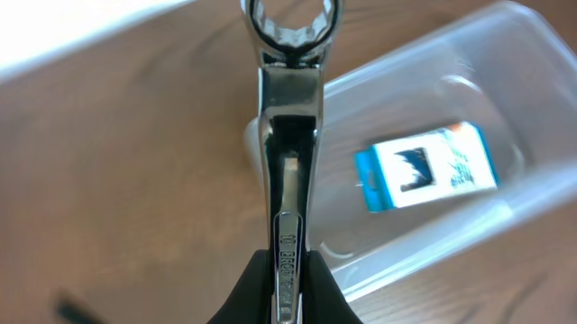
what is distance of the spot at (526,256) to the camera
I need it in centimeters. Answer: About 33.1 cm.
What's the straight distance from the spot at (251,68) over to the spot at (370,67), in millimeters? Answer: About 164 mm.
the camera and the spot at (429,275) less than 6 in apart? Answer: No.
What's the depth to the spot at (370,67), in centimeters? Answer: About 39.9 cm.
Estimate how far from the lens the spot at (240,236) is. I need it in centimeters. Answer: About 35.3 cm.
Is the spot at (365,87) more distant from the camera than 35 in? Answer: No.
